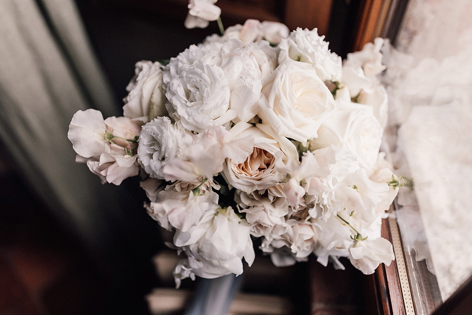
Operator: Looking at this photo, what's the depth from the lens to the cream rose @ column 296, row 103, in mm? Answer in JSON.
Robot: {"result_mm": 357}
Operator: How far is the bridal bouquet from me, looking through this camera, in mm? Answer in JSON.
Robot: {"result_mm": 366}
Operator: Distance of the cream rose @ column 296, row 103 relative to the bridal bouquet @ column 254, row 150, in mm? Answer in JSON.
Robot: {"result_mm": 59}
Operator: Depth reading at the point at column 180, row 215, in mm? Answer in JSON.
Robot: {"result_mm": 347}
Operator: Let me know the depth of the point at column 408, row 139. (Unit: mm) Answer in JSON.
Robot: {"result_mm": 460}
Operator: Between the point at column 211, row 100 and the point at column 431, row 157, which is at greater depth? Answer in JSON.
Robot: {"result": "point at column 431, row 157"}
